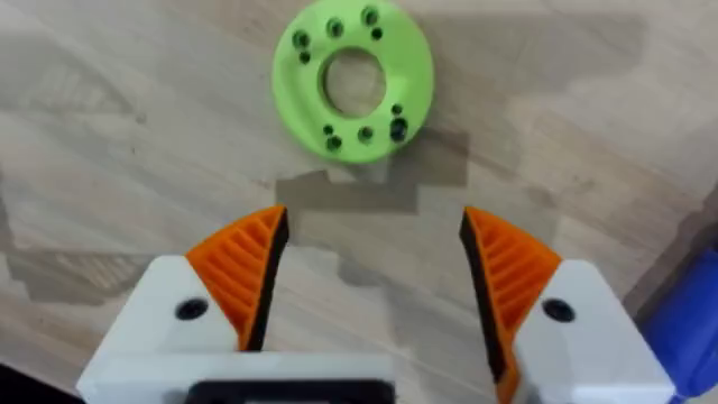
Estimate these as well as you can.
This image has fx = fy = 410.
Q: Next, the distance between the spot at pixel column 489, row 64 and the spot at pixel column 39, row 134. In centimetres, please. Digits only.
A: 28.3
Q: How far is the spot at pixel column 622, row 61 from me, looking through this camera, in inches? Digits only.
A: 9.2
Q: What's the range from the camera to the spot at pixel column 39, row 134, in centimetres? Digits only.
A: 26.1
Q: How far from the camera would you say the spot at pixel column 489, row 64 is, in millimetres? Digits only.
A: 236
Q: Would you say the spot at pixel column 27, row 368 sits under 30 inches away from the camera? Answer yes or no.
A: yes
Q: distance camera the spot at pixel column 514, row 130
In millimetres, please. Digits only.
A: 248
